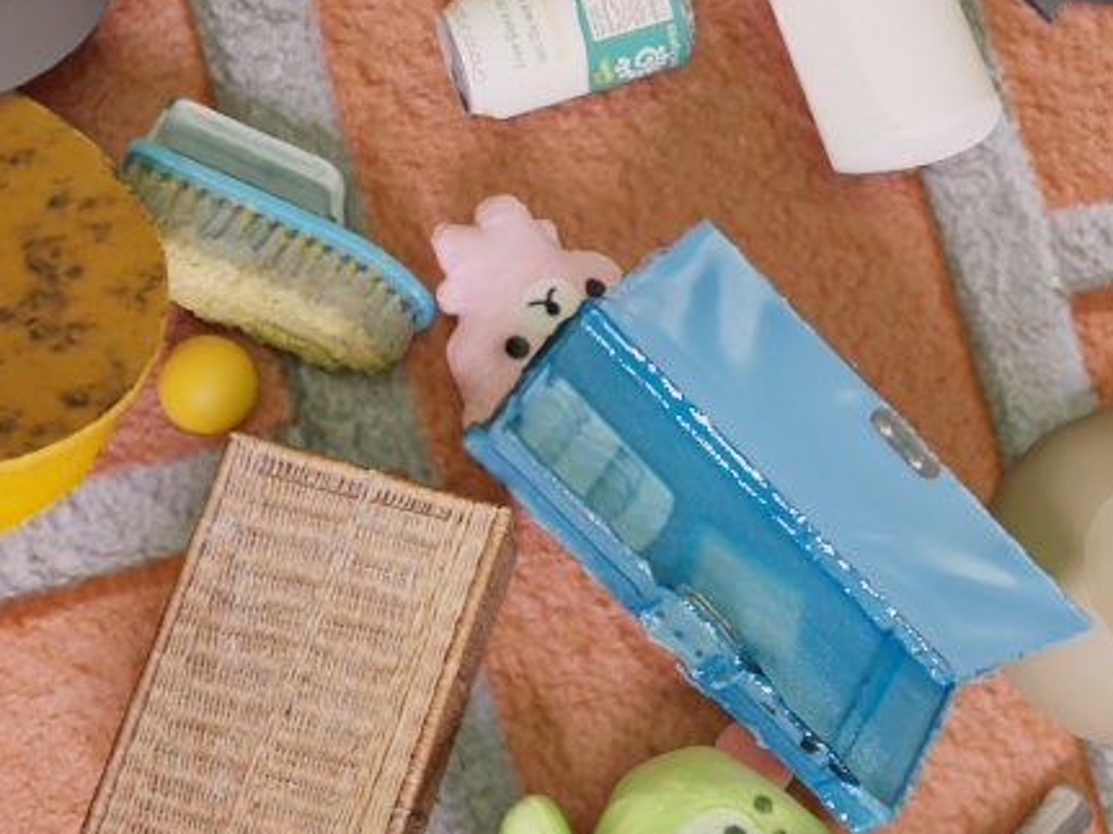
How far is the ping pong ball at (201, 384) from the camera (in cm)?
96.5
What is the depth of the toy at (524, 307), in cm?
98.2
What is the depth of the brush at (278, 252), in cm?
97.4
